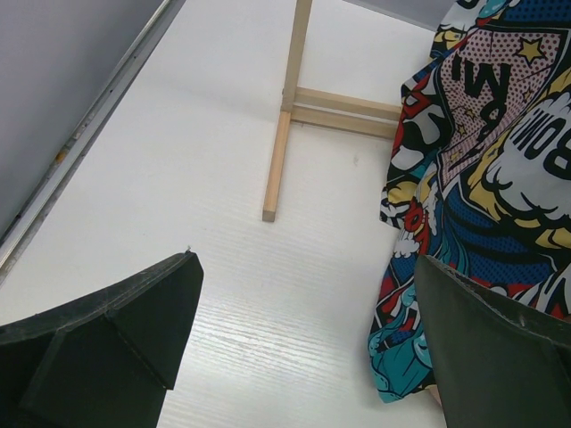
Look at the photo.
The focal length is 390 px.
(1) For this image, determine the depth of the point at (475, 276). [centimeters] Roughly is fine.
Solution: ~24cm
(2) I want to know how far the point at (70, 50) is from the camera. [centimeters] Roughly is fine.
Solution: ~41cm
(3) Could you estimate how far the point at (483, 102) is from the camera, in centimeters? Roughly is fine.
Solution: ~28cm
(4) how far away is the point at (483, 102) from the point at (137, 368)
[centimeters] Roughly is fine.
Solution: ~29cm
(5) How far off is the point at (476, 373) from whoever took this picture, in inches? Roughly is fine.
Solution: ~3in
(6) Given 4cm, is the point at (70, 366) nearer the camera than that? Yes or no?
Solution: no
